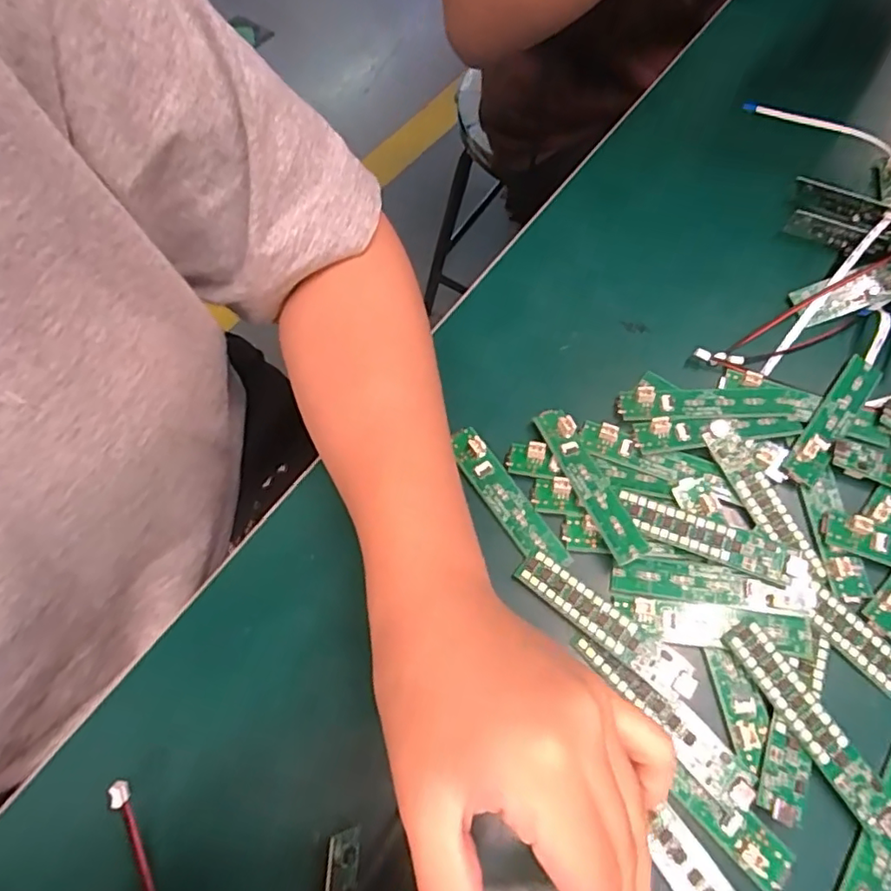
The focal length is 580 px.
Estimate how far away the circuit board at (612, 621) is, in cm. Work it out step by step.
Opposite edges: (524, 563), (695, 691)
Real size: about 9.3 cm
Apparent size = sqrt((695 - 524)^2 + (691 - 563)^2) = 214 px
Depth = focal length * real size / apparent size = 580 * 9.3 / 214 = 25.2 cm
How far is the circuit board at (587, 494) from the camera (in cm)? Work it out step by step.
Opposite edges: (546, 411), (635, 559)
Real size: about 8.3 cm
Apparent size = sqrt((635 - 546)^2 + (559 - 411)^2) = 173 px
Depth = focal length * real size / apparent size = 580 * 8.3 / 173 = 27.8 cm
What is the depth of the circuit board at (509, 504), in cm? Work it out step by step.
Opposite edges: (459, 431), (558, 562)
Real size: about 7.9 cm
Apparent size = sqrt((558 - 459)^2 + (562 - 431)^2) = 164 px
Depth = focal length * real size / apparent size = 580 * 7.9 / 164 = 27.9 cm
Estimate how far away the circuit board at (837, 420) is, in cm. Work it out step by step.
Opposite edges: (867, 361), (793, 481)
Real size: about 7.0 cm
Apparent size = sqrt((867 - 793)^2 + (481 - 361)^2) = 141 px
Depth = focal length * real size / apparent size = 580 * 7.0 / 141 = 28.8 cm
